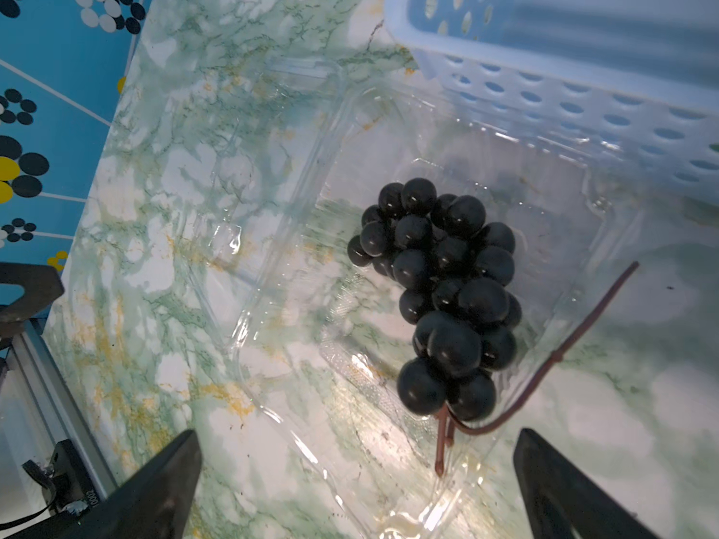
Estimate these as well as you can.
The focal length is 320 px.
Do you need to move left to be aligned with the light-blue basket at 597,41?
no
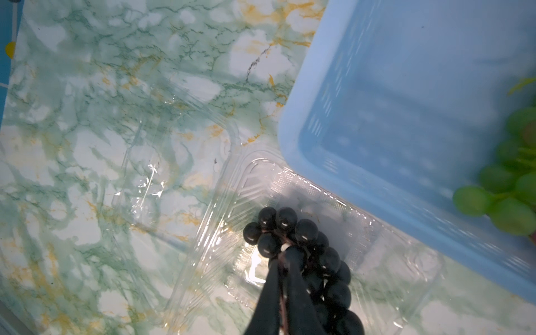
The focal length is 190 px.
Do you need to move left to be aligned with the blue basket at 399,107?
no
